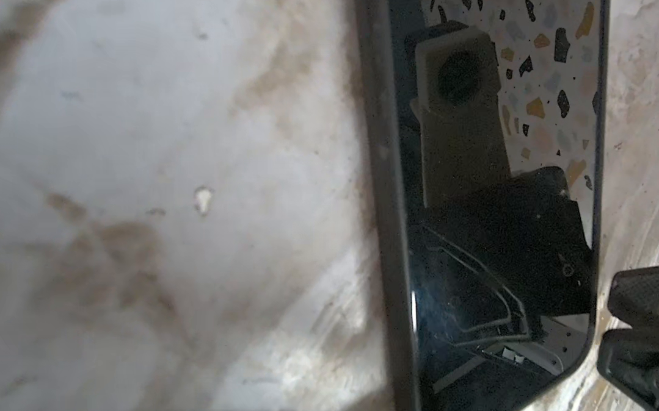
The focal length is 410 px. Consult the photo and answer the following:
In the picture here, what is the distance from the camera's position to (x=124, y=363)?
3.05 inches

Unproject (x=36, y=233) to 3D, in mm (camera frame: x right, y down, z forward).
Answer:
(-41, 4, 71)

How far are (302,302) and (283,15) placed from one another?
52 mm

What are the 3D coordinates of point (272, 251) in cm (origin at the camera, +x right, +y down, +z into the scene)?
(-1.0, 0.9, 8.5)

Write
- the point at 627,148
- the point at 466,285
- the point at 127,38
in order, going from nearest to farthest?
the point at 127,38
the point at 466,285
the point at 627,148

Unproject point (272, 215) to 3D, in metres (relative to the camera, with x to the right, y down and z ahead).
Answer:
(-0.010, 0.002, 0.084)

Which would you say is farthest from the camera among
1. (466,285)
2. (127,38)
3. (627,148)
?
(627,148)

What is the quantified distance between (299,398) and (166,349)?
2.9 cm

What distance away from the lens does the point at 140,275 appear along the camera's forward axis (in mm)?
77

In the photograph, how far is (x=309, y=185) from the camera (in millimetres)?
87

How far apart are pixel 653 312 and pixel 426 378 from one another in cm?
8.1

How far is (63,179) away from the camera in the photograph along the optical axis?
72 millimetres

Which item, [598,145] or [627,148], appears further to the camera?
[627,148]

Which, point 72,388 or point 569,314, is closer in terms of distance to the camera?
point 72,388

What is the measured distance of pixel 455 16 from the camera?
0.086m

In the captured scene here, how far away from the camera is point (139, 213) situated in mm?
76

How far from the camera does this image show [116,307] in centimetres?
7.6

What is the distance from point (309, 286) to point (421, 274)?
25 millimetres

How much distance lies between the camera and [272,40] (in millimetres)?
81

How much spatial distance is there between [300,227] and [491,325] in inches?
2.13

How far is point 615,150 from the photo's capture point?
12.9cm
